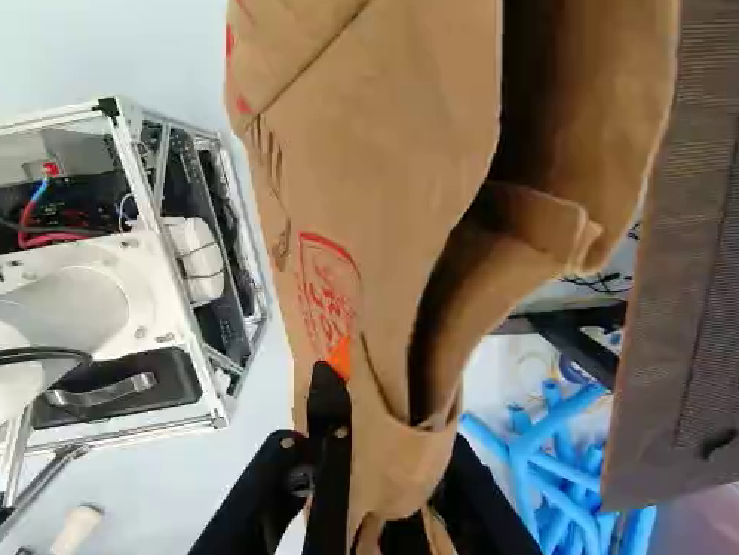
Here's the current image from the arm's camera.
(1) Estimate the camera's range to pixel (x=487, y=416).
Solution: around 1.38 m
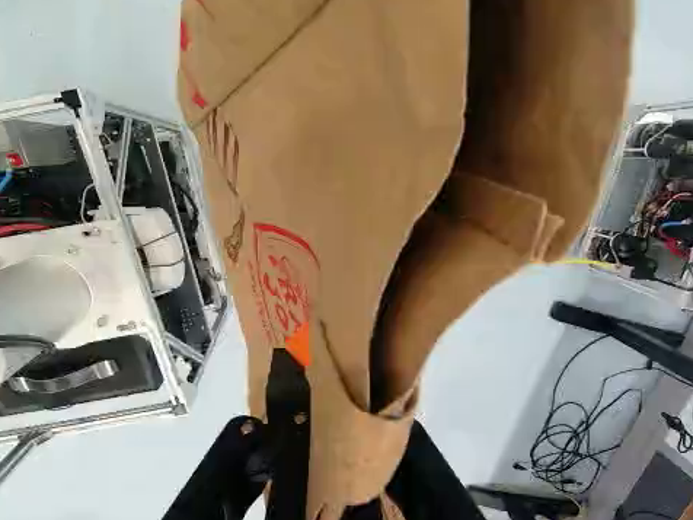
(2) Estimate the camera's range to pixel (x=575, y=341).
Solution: around 1.38 m
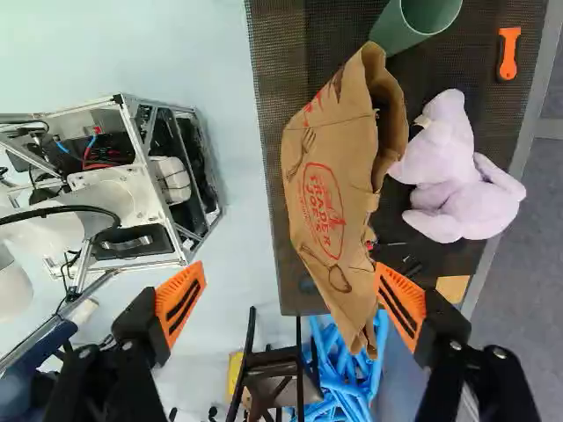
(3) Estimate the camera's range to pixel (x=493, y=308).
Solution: around 0.61 m
